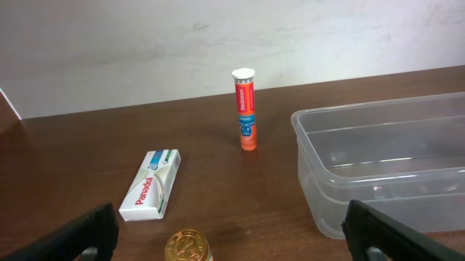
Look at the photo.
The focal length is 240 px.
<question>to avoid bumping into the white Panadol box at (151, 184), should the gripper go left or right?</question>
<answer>right</answer>
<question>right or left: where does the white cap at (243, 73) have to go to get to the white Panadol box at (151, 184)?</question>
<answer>left</answer>
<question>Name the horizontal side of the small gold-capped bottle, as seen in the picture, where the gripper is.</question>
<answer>right</answer>
